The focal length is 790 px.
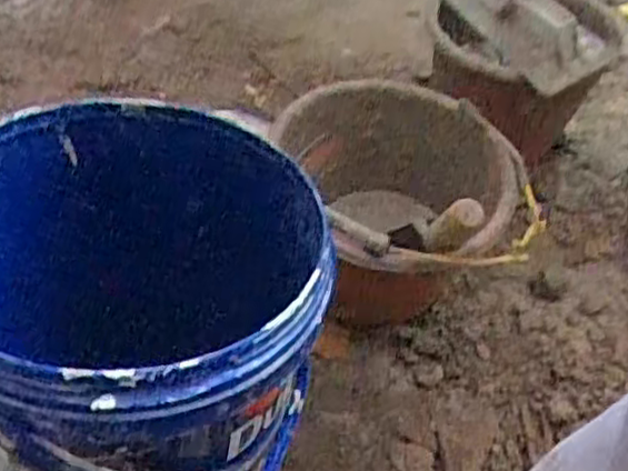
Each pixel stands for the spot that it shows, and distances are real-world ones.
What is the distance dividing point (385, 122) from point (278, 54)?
1.126 ft

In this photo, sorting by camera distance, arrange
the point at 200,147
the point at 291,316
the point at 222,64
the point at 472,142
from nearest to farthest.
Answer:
the point at 291,316, the point at 200,147, the point at 472,142, the point at 222,64

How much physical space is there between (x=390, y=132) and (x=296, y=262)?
1.101 feet

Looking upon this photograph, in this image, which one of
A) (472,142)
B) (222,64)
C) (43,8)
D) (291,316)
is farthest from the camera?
(43,8)

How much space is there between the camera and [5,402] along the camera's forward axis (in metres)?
0.463

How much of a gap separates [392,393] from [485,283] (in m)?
0.190

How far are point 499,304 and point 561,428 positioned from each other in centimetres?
16.2

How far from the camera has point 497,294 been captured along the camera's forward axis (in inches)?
37.68

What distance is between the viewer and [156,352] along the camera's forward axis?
0.724m

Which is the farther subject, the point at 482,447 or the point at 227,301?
the point at 482,447

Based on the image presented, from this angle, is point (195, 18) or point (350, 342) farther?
point (195, 18)

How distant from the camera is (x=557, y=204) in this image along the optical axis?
3.464 feet

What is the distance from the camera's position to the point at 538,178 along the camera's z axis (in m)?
1.067

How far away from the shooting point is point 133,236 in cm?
67.1

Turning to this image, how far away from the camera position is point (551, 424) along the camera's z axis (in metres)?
0.858

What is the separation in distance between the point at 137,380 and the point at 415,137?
588mm

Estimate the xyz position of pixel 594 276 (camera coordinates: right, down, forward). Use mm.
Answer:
(346, 50, 992)

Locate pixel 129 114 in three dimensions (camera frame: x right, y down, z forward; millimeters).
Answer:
(-155, -101, 662)

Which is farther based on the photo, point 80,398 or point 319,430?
point 319,430

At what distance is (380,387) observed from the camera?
0.873 meters

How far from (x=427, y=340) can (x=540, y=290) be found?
16.8 cm

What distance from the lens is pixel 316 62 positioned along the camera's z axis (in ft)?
4.131

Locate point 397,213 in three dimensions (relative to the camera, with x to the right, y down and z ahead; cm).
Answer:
(10.8, -2.8, 103.5)
